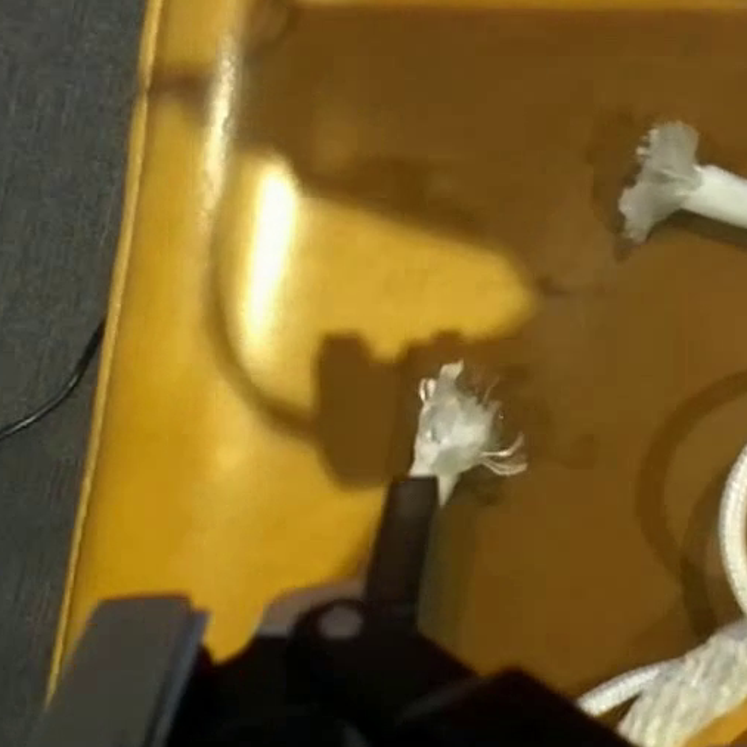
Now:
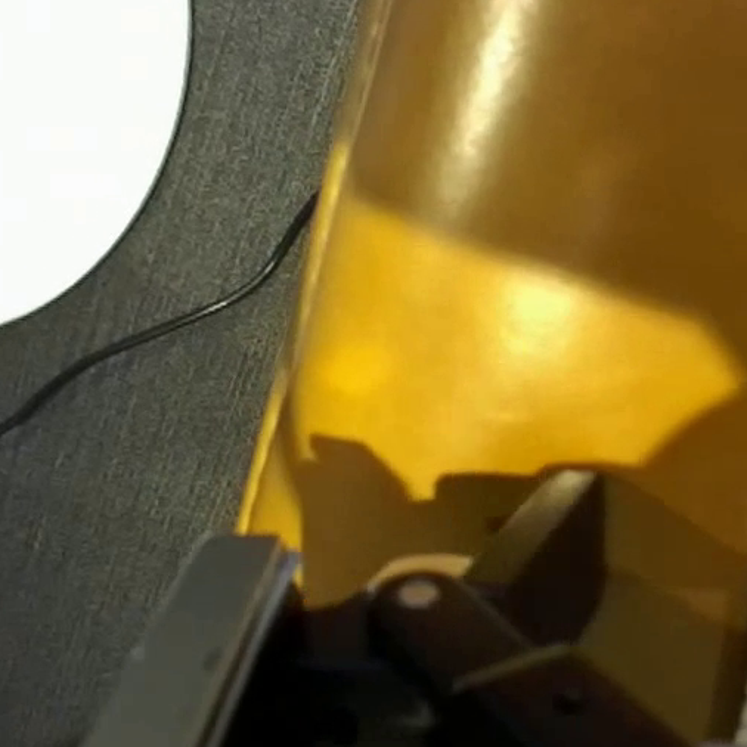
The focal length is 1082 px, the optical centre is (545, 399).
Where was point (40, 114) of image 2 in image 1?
out of view
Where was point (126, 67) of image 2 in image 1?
out of view
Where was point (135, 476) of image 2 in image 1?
out of view
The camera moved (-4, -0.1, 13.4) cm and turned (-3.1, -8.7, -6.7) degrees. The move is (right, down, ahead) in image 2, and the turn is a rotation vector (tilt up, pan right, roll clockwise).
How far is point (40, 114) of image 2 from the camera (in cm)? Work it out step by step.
Match in image 1: out of view, so can't triangulate
Estimated depth ≈ 99.6 cm
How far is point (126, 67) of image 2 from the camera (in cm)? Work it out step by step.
Match in image 1: out of view, so can't triangulate
Estimated depth ≈ 97.1 cm
